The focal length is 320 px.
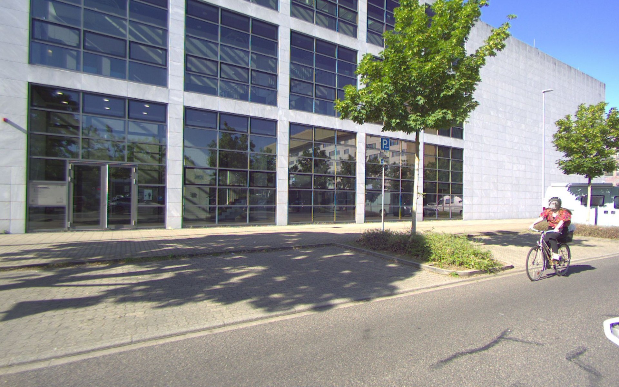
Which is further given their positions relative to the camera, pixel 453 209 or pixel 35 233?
pixel 453 209

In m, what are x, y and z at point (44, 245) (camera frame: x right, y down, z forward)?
(-7.14, 1.27, 8.49)

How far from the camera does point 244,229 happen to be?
12.9 m

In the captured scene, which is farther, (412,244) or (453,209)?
(453,209)

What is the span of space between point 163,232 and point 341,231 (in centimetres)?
671

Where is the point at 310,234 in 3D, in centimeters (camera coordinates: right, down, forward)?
(-4, 137, 1167)

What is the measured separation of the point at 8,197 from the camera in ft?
36.6

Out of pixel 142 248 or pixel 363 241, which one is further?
pixel 363 241

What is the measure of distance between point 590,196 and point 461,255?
15665mm

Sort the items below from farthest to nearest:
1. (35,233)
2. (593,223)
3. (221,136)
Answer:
(221,136) → (593,223) → (35,233)

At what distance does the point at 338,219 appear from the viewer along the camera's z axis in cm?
1854

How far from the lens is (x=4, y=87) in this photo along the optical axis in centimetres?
1109

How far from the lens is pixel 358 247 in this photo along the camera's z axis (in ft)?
29.9

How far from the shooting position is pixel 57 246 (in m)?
8.18

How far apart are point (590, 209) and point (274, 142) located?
16646 mm

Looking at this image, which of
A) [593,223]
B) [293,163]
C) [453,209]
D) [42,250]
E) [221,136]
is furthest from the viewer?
[293,163]

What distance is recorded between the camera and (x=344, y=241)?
1000 cm

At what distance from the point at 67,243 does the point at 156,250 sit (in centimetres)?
293

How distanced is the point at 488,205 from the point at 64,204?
28048 mm

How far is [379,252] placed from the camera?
331 inches

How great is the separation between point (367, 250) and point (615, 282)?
201 inches

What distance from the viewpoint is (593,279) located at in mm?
6344

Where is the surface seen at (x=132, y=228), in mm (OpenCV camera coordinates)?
(-7229, 1256, 12767)
